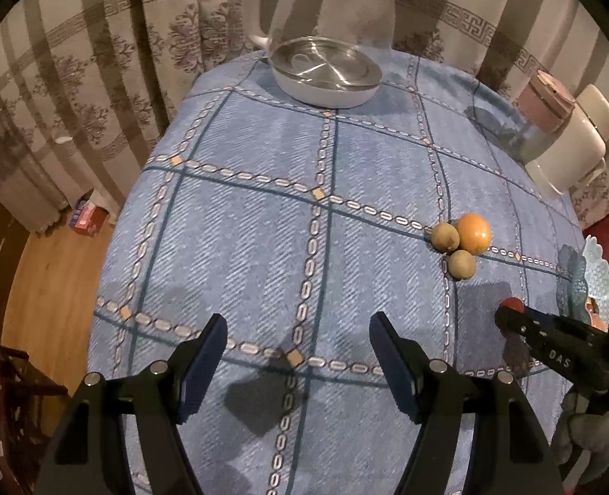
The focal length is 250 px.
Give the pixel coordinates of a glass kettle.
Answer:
(329, 60)

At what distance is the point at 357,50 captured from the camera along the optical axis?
0.922 ft

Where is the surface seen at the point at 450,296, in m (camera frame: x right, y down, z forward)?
(0.130, 0.043, 0.192)

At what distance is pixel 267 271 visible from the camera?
17.5 cm

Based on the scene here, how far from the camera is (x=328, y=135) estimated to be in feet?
0.794

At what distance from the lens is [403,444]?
0.137 meters

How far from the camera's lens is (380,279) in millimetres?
190

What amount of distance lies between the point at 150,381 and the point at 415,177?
26.5cm

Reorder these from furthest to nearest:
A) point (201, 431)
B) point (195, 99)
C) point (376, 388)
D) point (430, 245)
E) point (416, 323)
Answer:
point (195, 99)
point (430, 245)
point (416, 323)
point (376, 388)
point (201, 431)

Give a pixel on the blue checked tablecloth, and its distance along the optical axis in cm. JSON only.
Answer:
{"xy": [260, 235], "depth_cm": 18.3}

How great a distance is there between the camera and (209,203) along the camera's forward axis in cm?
18.3

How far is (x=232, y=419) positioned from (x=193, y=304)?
0.084 meters

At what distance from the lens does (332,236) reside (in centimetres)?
19.5

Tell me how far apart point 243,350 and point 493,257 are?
0.260 m

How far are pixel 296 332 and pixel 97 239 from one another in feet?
3.996

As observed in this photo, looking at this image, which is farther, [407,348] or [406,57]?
[406,57]

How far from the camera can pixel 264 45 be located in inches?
10.05

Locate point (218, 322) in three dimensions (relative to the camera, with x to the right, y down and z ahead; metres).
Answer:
(-0.038, 0.033, 0.104)

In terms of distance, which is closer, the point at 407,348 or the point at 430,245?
the point at 407,348
